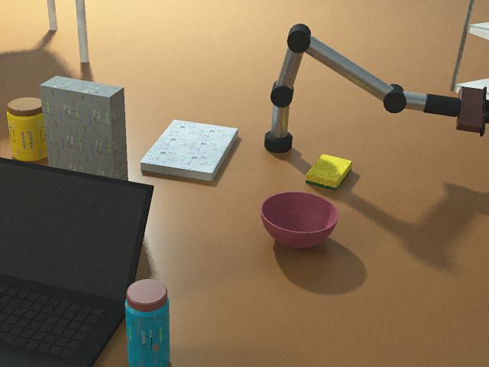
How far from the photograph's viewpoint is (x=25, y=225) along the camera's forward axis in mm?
1079

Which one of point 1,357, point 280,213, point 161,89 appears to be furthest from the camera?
point 161,89

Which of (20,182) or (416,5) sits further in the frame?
(416,5)

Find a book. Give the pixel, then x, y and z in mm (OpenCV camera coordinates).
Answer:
(189, 150), at (-128, -78, 1511)

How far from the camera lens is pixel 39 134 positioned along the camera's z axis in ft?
4.719

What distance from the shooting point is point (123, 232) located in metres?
1.045

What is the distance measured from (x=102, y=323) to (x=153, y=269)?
169 millimetres

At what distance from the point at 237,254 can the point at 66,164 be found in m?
0.438

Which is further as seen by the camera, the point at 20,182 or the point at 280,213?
the point at 280,213

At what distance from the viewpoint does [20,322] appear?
38.95 inches

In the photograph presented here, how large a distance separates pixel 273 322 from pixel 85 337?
29.3 cm

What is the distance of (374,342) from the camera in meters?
1.007

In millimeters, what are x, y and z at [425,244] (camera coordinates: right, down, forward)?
(352, 118, 1252)

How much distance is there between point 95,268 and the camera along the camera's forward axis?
104.7 centimetres

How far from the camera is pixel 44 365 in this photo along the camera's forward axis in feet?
3.008

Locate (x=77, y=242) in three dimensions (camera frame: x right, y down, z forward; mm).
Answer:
(-274, 97, 1058)

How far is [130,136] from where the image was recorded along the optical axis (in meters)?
1.606

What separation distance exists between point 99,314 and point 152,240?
234 mm
